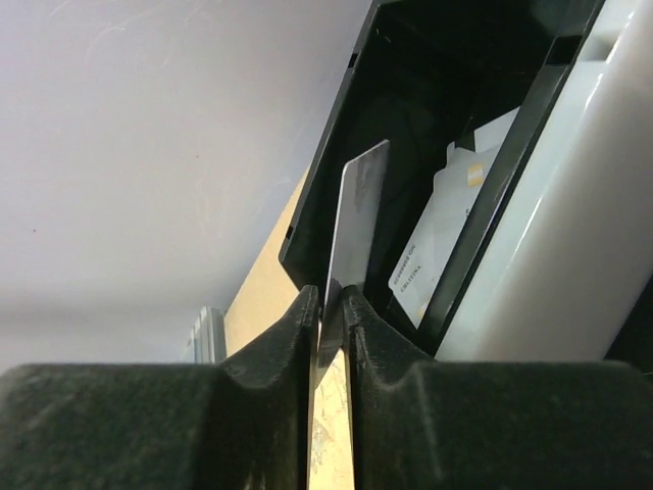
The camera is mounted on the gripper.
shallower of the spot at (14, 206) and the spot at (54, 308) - The spot at (14, 206)
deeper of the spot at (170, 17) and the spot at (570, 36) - The spot at (170, 17)
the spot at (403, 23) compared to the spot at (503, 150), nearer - The spot at (503, 150)
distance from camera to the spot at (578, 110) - 9.6cm
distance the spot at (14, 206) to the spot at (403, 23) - 41.8cm
